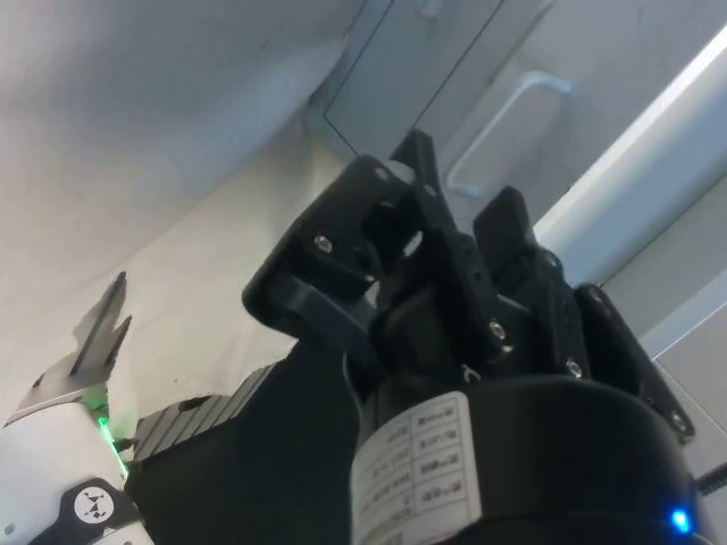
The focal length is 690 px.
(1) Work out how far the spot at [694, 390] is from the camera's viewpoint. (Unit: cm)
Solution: 137 cm
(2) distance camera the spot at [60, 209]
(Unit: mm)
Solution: 508 mm
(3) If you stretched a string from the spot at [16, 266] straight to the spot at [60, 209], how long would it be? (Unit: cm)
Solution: 6 cm
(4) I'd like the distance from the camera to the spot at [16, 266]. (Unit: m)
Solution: 0.52 m
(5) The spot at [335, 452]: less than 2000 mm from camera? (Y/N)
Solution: Y
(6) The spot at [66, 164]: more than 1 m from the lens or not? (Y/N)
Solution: N
